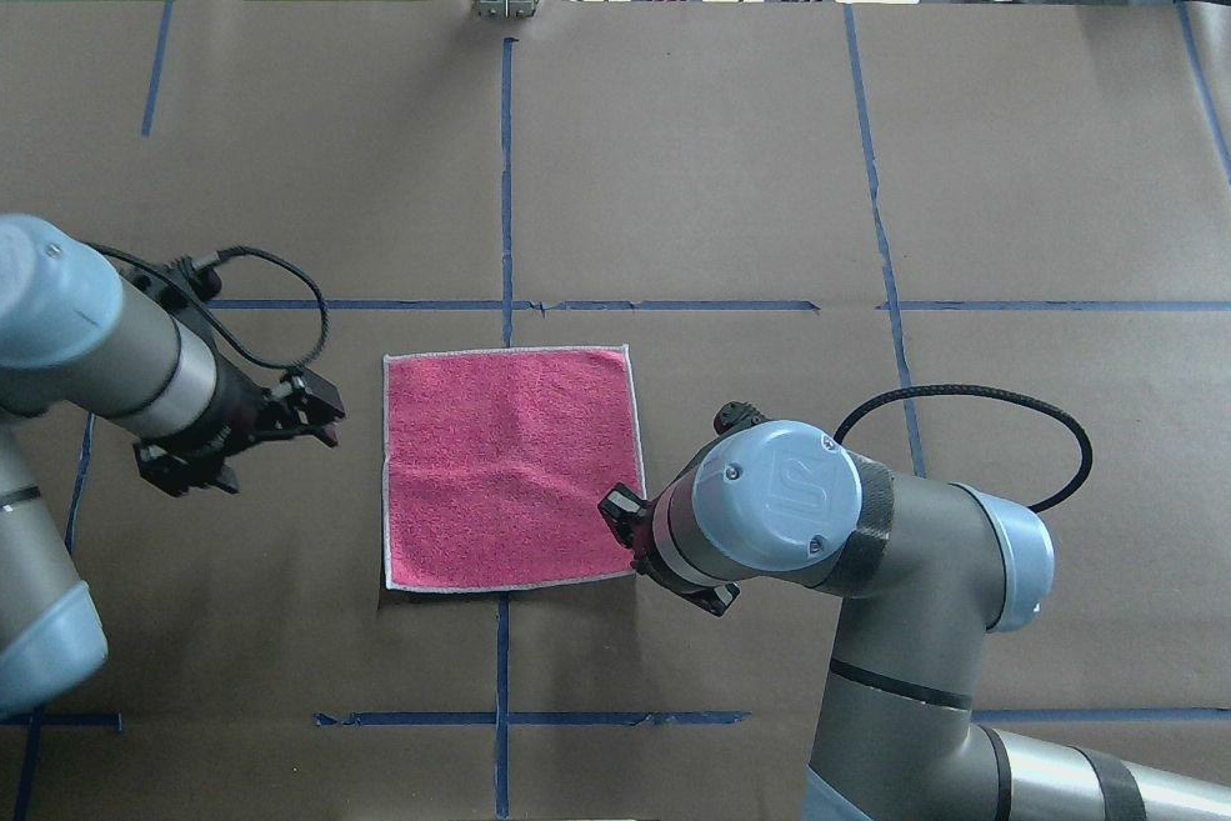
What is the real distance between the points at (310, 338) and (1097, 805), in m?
0.727
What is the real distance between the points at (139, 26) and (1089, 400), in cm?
111.1
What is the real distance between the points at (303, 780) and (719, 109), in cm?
80.6
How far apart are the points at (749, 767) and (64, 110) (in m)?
0.980
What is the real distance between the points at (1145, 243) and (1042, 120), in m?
0.175
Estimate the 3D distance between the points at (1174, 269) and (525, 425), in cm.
70.6
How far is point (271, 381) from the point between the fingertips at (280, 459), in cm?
15.6
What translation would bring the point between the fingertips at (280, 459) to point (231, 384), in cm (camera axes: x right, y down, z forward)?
0.8, -5.9, -14.5
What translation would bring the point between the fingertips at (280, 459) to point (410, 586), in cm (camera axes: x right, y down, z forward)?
10.1, 11.8, 5.7
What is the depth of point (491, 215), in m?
0.936
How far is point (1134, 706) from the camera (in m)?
0.763
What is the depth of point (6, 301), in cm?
42.8
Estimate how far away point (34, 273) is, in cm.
43.1
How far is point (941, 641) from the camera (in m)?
0.457
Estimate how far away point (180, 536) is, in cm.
81.2
